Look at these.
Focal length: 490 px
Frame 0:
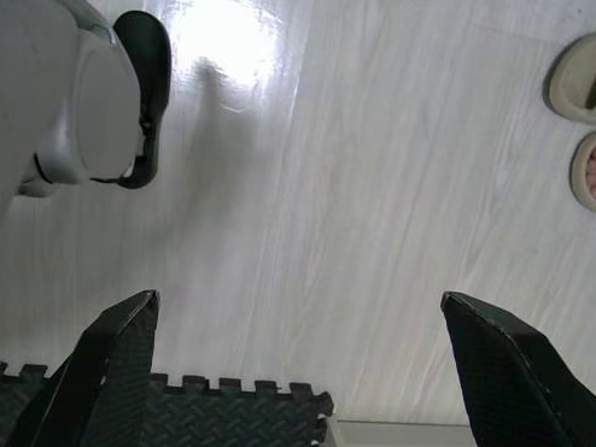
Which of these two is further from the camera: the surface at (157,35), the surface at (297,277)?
The surface at (297,277)

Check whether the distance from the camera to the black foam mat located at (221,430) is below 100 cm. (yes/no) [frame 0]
Yes

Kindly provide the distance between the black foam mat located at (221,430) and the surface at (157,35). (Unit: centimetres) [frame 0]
About 54.7 cm

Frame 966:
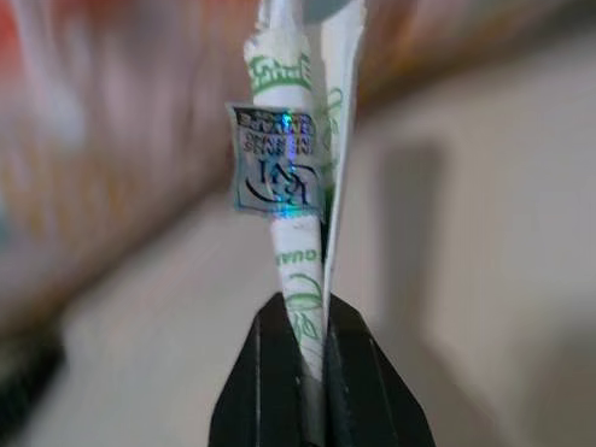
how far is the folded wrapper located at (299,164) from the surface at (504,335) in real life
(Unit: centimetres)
About 7.5 cm

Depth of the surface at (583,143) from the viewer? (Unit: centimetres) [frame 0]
About 64.8 cm

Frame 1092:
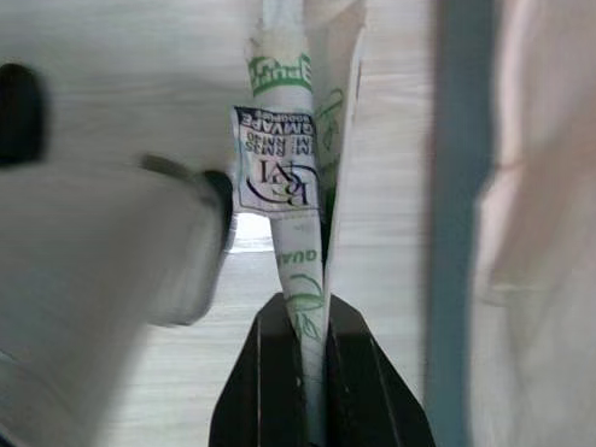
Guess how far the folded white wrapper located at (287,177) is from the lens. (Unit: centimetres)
About 8.8 cm

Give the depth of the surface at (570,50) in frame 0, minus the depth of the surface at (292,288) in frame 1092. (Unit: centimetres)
52.4 cm

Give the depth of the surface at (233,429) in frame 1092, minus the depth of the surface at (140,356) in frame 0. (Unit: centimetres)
-2.5 cm

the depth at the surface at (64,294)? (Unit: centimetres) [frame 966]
About 25.0 cm

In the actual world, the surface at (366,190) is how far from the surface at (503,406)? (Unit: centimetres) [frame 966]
About 8.2 cm

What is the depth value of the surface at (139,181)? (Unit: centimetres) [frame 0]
About 56.5 cm

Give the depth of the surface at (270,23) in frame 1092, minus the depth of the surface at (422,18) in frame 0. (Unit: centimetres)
-47.7 cm

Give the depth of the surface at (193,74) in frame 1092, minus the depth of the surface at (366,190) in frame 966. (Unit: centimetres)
40.6 cm

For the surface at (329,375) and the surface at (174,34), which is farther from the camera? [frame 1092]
The surface at (174,34)

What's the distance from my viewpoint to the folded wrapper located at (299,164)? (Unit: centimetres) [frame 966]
About 9.2 cm

